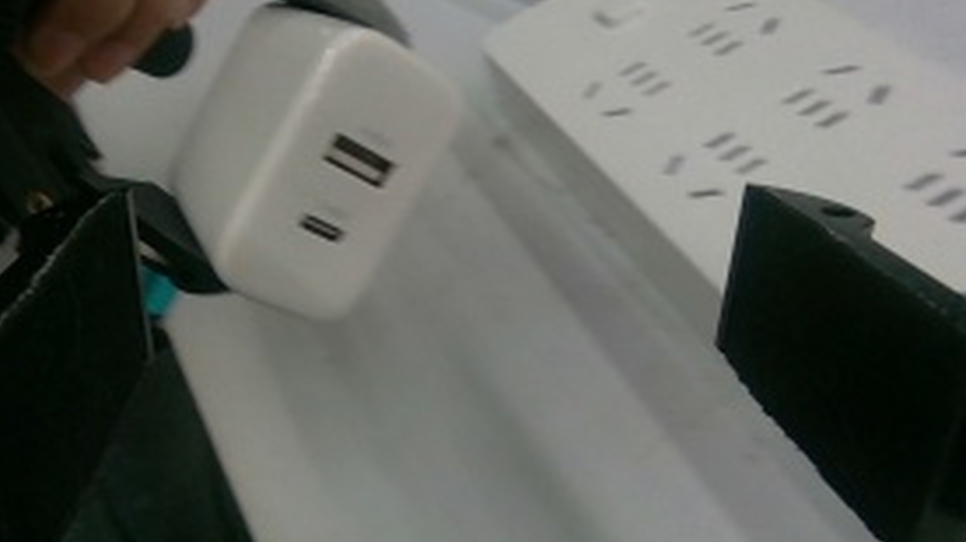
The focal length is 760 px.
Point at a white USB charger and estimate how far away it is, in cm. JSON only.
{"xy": [330, 113], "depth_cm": 12.3}
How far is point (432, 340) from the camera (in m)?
0.242
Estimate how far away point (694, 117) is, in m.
0.220
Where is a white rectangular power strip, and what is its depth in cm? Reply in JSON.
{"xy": [705, 85], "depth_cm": 22.5}
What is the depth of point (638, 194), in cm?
21.1
